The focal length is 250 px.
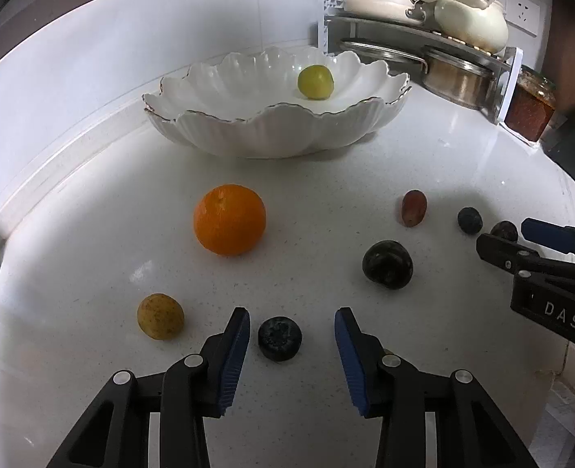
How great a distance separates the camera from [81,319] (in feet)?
0.419

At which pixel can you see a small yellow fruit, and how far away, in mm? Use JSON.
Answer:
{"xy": [160, 316], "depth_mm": 111}

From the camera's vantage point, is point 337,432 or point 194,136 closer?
point 337,432

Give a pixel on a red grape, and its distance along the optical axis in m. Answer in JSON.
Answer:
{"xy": [414, 206], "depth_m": 0.160}

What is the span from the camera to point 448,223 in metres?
0.165

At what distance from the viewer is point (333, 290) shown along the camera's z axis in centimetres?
13.8

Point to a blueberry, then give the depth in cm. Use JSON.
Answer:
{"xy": [279, 338], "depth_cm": 11.0}

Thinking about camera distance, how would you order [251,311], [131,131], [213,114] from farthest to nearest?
[131,131]
[213,114]
[251,311]

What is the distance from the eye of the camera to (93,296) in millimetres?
140

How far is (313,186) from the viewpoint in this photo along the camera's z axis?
0.195m

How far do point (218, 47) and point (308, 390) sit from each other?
0.498 meters

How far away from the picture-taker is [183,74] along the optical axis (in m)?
0.337

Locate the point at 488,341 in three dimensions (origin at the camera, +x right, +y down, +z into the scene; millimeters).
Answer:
(123, 63, 105)

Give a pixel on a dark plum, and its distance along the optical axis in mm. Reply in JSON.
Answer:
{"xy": [387, 265], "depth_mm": 124}

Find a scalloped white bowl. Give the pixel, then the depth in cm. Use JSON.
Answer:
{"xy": [278, 126], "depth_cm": 15.1}

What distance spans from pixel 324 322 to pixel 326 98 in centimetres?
28.6

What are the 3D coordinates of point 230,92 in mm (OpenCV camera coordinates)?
(-79, -199, 303)

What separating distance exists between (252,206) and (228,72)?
0.273m

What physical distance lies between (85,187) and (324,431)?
1.122 ft

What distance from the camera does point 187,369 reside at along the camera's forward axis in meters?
0.066

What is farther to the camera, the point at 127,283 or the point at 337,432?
the point at 127,283

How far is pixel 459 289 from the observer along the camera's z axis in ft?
0.428
